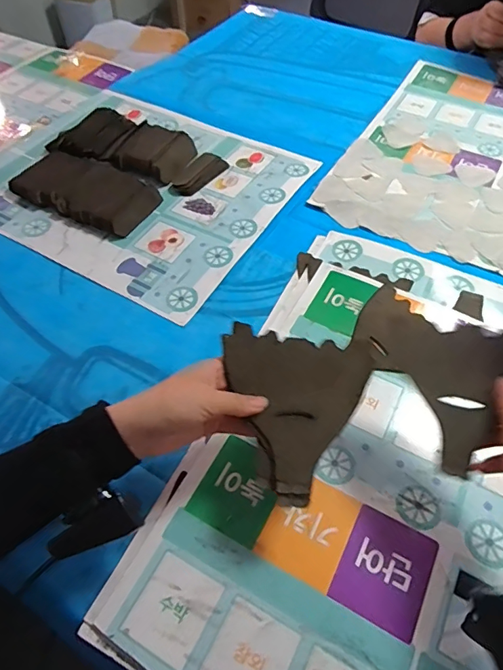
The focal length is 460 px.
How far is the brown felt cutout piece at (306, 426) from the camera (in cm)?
39.6
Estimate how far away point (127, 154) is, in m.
0.71
